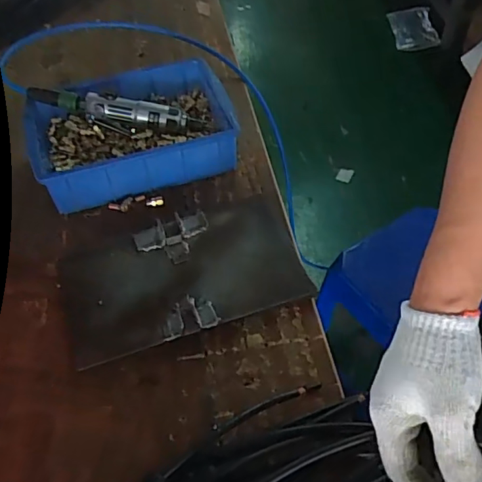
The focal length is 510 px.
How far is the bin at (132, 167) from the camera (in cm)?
78.8
